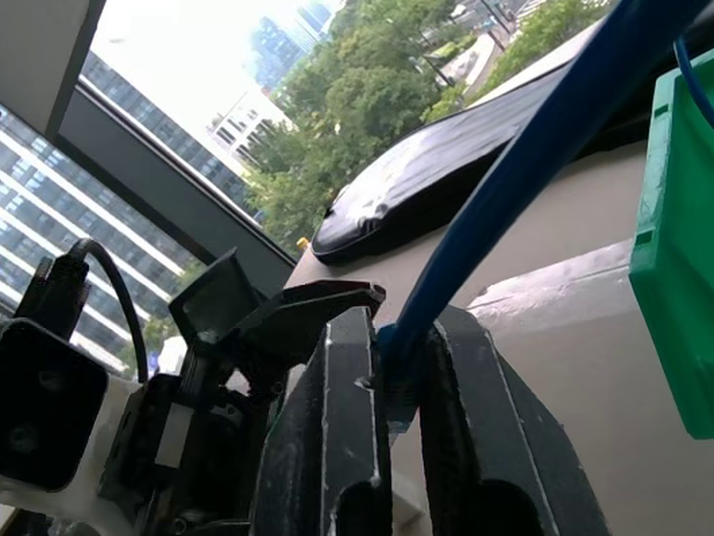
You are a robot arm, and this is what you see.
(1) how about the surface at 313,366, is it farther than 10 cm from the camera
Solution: no
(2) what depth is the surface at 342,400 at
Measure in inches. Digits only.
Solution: 2.7
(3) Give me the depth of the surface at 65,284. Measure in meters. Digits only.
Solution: 0.194
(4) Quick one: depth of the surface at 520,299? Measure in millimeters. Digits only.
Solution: 367
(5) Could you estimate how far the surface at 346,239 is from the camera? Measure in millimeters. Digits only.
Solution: 653
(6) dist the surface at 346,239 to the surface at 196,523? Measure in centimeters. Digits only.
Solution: 49.7
